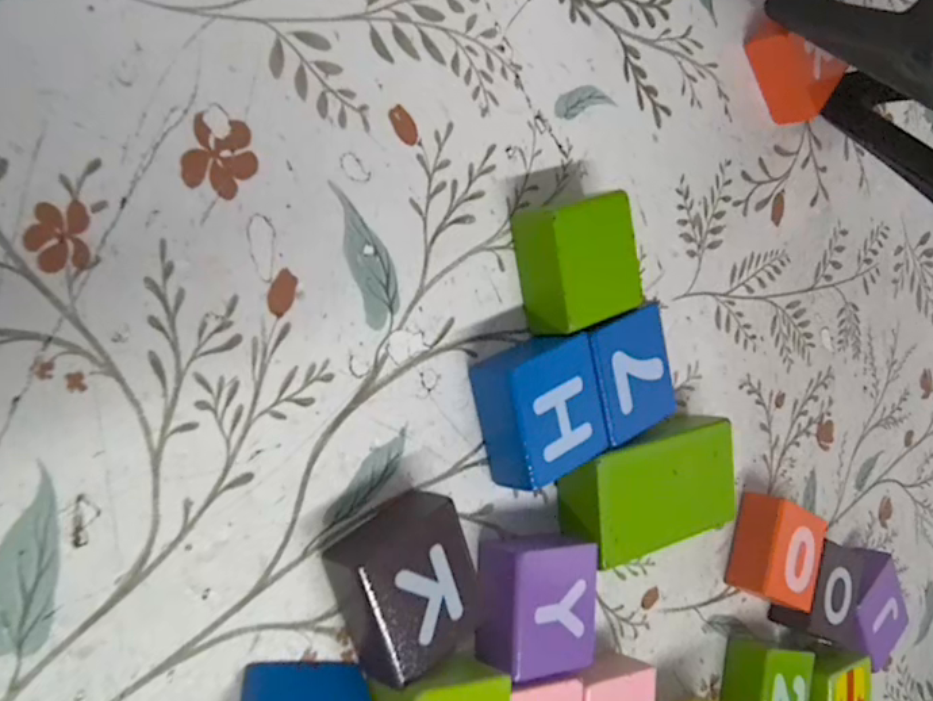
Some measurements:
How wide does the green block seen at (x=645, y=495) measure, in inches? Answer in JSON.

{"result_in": 1.2}

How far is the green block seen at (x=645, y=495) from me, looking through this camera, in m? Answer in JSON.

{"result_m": 0.252}

